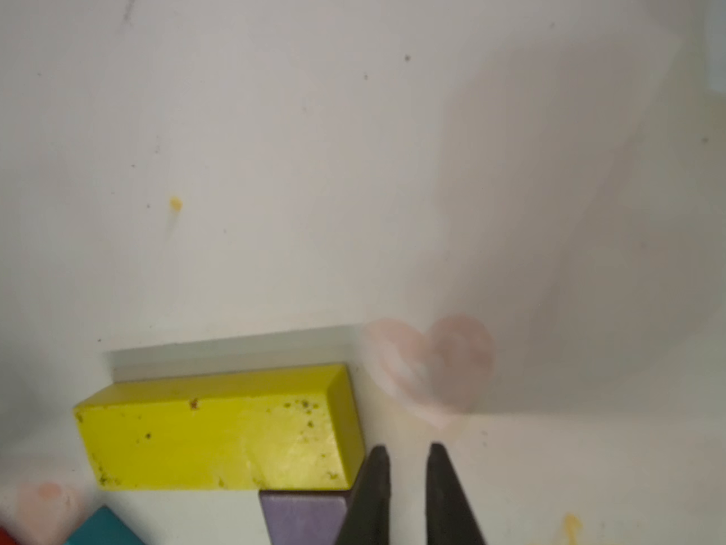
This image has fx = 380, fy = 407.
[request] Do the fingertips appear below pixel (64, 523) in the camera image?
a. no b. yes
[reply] a
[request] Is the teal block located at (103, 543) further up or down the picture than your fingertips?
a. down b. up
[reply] a
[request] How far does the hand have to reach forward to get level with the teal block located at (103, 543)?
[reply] 1.5 centimetres
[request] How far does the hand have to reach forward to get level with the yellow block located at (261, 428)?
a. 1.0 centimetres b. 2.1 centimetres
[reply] a
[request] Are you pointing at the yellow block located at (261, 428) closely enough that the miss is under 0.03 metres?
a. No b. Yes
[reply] a
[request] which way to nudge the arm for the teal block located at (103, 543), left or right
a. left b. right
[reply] a
